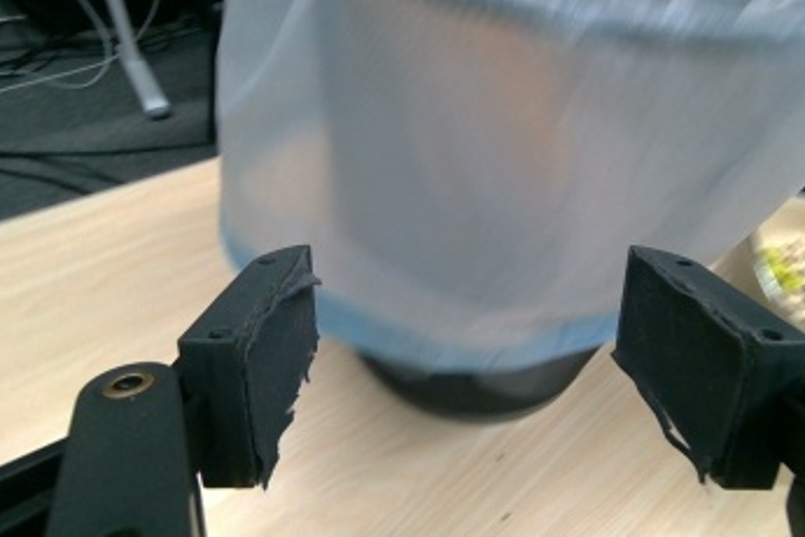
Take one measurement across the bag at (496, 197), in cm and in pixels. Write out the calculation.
Actual span ~ 23.8 cm
Opposite edges: (222, 197), (789, 197)
Span in pixels = 789 - 222 = 567 px
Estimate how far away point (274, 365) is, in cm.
8.0
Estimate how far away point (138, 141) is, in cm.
153.2
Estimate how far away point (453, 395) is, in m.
0.326
